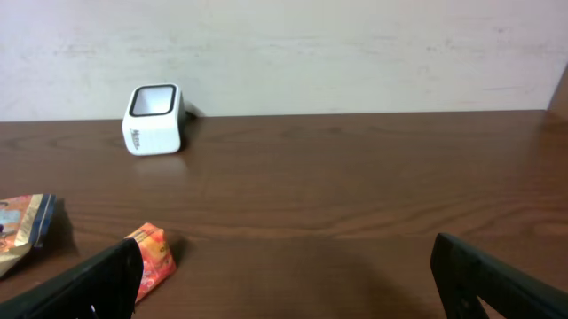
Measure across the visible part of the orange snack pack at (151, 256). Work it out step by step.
True size ≈ 5.7 cm
Edges: (147, 223), (156, 285)
Apparent size = √((156 − 147)² + (285 − 223)²) = 63 px
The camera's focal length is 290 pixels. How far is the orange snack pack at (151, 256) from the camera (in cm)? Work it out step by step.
Depth = focal length × true size / apparent size = 290 × 5.7 / 63 = 26.2 cm
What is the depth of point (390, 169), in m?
0.412
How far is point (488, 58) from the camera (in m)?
0.526
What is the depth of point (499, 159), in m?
0.427
